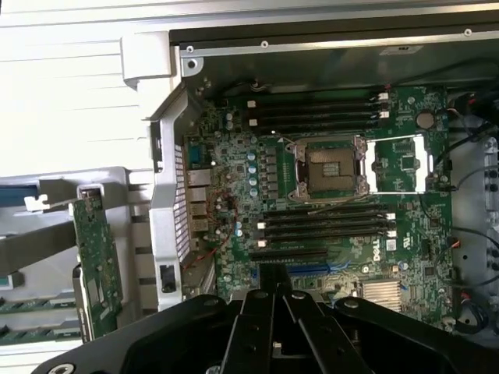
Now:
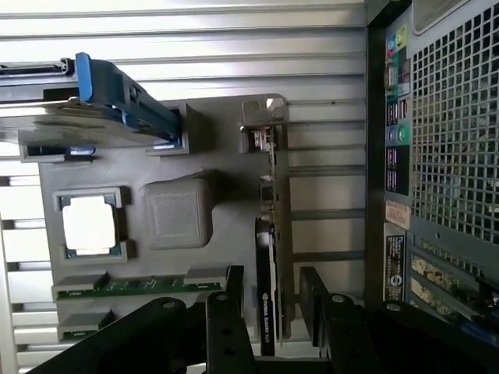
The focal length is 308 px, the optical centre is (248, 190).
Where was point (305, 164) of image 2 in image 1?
[143, 213]
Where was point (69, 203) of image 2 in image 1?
out of view
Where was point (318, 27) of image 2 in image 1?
hidden
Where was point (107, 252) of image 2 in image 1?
out of view
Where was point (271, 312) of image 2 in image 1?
[85, 320]
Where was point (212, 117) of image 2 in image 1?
[74, 183]
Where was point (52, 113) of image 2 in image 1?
out of view
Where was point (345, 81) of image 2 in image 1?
hidden
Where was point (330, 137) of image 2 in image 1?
hidden
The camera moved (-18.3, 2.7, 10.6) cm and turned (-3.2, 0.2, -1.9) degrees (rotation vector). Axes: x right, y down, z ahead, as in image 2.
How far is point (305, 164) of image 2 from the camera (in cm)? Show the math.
Match in image 1: (143, 213)
Lens distortion: small
Without the rotation = (143, 213) rotated by (3.2, -0.2, 1.9) degrees = (142, 192)
Disparity in x = 142 - 305 = -163 px
Pixels from centre = 142 - 248 = -106 px
Depth = (focal length * move right - pixels from centre * move ahead) / disparity = (308 * (-18.3) - (-106) * 10.6) / (-163) = (-5636.4 - (-1123.6)) / (-163) = -4512.8 / (-163) = 27.7 cm
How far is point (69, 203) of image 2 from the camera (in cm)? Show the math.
Match in image 1: out of view, so can't triangulate
Depth by eye ≈ 25.7 cm
